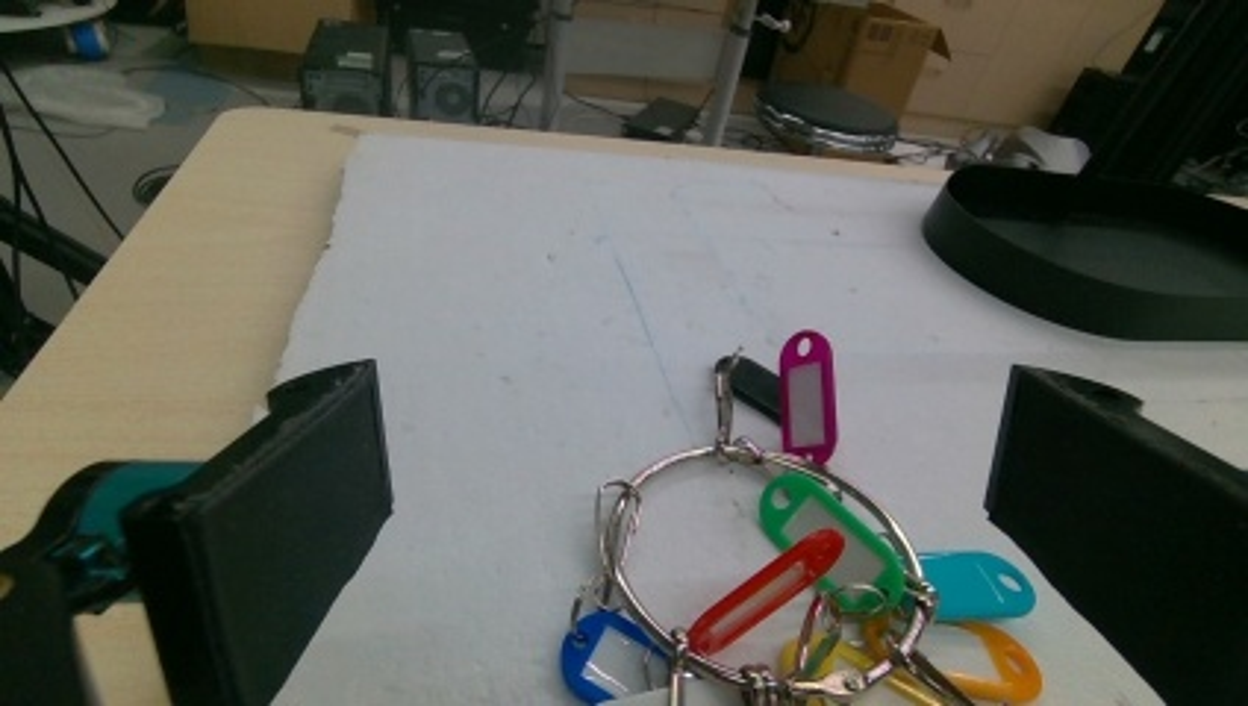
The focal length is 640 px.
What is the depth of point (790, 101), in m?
1.352
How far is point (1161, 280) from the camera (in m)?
0.410
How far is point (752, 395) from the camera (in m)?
0.241
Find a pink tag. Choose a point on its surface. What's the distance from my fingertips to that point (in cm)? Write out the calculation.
Where the fingertips would meet: pixel (678, 395), depth ~ 11.4 cm
Pink tag: pixel (807, 389), depth ~ 22.0 cm
Ahead = object depth - fingertip depth = 22.0 - 11.4 = 10.6 cm
Right of the fingertips ~ 5.4 cm
Down from the fingertips ~ 0.5 cm
Distance = sqrt(ahead**2 + right**2 + down**2) = sqrt(10.6**2 + 5.4**2 + 0.5**2) = 11.9 cm
